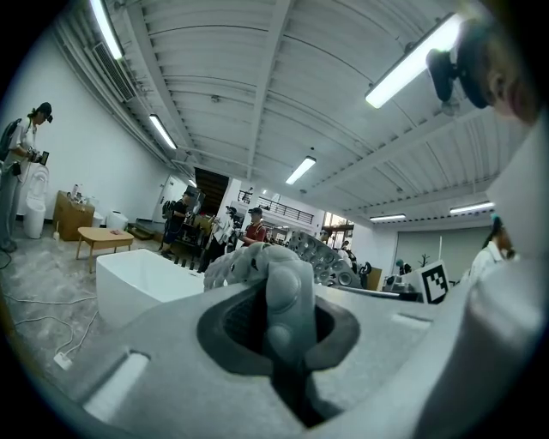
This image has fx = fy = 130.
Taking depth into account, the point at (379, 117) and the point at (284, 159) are 1.87 meters apart.
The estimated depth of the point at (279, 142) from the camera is 2.16 meters.
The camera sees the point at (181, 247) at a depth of 3.07 meters.
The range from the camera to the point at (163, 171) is 3.53 meters.
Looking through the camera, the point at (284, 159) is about 2.61 meters away.
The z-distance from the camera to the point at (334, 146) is 1.83 meters.
